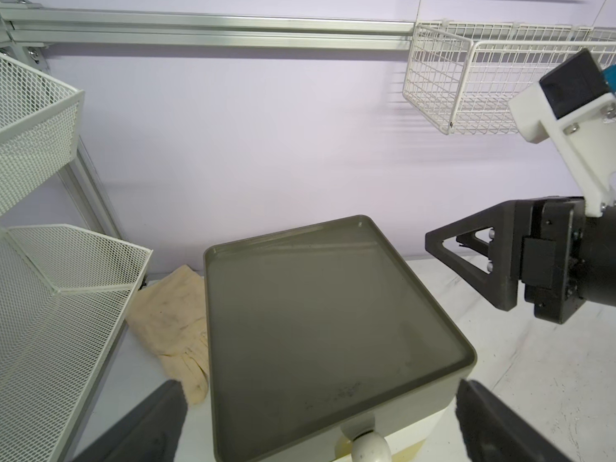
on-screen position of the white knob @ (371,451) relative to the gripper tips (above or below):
Below.
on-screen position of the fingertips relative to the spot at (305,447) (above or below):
Above.
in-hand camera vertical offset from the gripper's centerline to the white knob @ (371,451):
Down: 13 cm.
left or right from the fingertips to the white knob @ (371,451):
Right.
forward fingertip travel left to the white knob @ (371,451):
5 cm.
